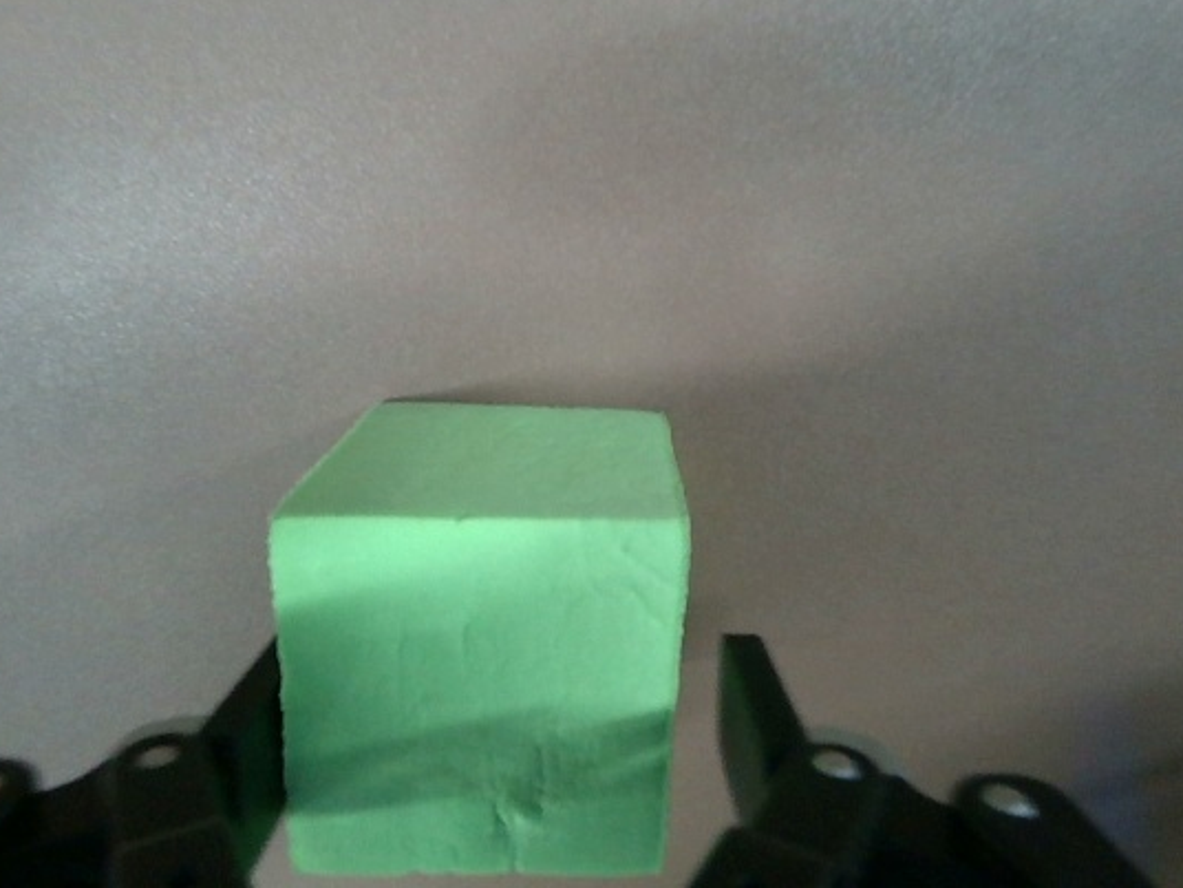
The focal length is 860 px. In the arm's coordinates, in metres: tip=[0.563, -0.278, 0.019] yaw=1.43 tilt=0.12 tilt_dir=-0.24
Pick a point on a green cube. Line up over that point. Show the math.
Green cube: at (477, 679)
Going straight down, the gripper lands at: (520, 691)
Gap right in the image ≈ -0.003 m
Gap up in the image ≈ 0.025 m
Image right, in the arm's axes = (cos(yaw), sin(yaw)) = (cos(1.43), sin(1.43)) = (0.140, 0.990)
Image up, in the arm's axes = (-sin(yaw), cos(yaw)) = (-0.990, 0.140)
Move = gap right · image right + gap up · image up = -0.003 · (0.140, 0.990) + 0.025 · (-0.990, 0.140) = (-0.025, 0.001) m
New position = tip + move = (0.563, -0.278) + (-0.025, 0.001) = (0.538, -0.277) m
Distance to move = √((-0.025)² + 0.001²) = 0.025 m
Lined up already (within 0.02 m)? 0.025 ≥ 0.02, so no
